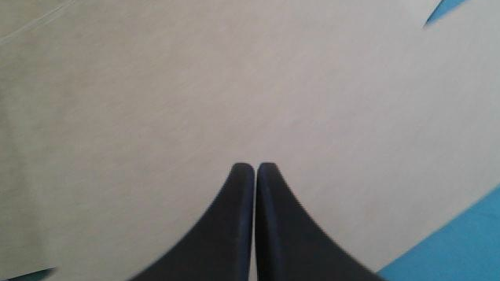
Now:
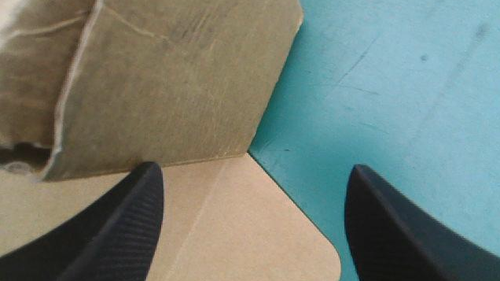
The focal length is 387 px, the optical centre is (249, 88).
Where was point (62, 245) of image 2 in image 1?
on the gripper
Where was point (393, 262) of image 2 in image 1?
on the gripper
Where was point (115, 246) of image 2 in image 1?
on the gripper
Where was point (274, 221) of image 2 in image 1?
[343, 34]
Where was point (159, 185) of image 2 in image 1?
on the gripper
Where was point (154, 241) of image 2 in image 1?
on the gripper
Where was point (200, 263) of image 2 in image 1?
[281, 88]
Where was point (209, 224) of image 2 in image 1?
[281, 53]
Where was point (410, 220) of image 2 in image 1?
on the gripper
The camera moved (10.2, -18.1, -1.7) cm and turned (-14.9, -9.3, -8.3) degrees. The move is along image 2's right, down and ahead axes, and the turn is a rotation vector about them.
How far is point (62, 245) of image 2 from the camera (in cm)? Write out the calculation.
Match in image 1: it moves with the camera, so can't triangulate
Estimated depth ~ 7.4 cm
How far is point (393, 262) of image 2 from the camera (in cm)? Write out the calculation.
Match in image 1: it moves with the camera, so can't triangulate
Estimated depth ~ 8.7 cm
